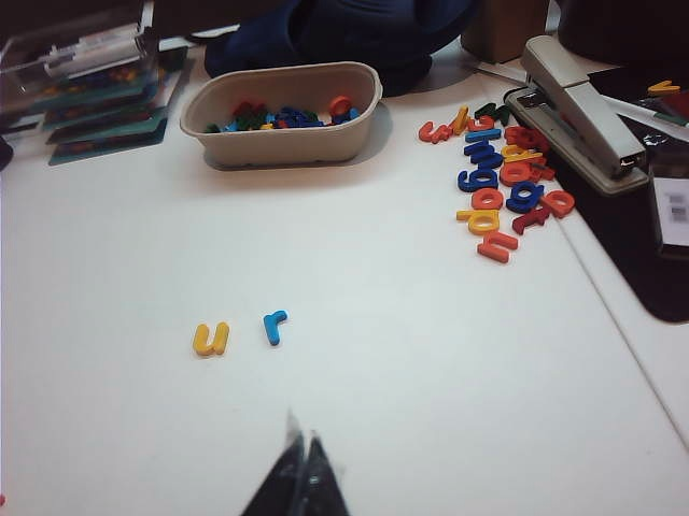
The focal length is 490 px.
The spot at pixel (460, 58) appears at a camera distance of 55.8 centimeters.
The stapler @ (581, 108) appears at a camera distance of 38.5 centimeters.
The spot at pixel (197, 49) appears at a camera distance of 67.9 centimeters.
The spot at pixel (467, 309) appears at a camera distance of 33.3 centimeters.
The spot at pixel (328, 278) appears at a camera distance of 37.0 centimeters.
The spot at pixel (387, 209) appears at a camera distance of 41.2 centimeters.
